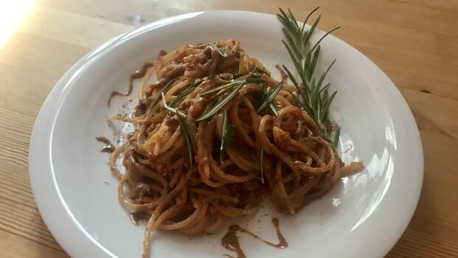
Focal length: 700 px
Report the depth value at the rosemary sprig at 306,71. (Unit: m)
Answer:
0.471 metres.
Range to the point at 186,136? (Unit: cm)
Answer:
41.5 centimetres.
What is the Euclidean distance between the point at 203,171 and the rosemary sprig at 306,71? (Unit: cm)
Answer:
10.9 centimetres.
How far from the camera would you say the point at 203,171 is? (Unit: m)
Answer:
0.414 metres.
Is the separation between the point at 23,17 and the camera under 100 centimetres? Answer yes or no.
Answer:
Yes.
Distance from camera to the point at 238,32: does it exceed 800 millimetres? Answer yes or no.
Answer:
No.
